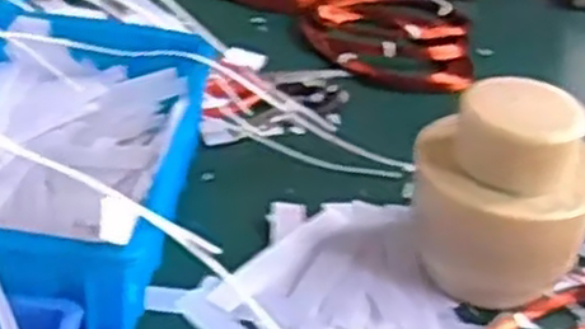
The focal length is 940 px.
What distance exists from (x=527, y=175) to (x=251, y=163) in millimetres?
242

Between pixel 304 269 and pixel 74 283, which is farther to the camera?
pixel 304 269

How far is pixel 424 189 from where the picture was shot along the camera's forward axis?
0.574 m

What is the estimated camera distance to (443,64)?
895mm

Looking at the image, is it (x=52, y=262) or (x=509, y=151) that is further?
(x=509, y=151)

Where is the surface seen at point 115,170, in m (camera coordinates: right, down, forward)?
(-0.106, 0.004, 0.558)

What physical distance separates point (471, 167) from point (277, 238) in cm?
14.6

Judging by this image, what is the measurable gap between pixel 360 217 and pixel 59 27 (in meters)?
0.267

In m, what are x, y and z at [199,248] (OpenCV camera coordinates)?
(-0.051, 0.045, 0.508)

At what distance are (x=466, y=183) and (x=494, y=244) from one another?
39mm

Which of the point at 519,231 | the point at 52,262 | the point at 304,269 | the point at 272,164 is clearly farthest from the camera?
the point at 272,164

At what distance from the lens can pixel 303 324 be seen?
22.33 inches

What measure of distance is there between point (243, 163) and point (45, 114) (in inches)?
6.06

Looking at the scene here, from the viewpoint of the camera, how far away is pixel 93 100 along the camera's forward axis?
681 mm

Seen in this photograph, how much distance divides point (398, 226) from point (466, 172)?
100 millimetres

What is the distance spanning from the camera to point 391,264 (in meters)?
0.618

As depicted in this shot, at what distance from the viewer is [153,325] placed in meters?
0.560

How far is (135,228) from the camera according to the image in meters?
0.495

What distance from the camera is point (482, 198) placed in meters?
0.545

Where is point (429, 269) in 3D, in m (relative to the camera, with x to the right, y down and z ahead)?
(0.089, 0.069, 0.621)

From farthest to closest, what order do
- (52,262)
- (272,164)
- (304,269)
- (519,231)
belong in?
1. (272,164)
2. (304,269)
3. (519,231)
4. (52,262)

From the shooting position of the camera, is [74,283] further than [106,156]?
No

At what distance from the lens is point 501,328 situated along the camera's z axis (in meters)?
0.582
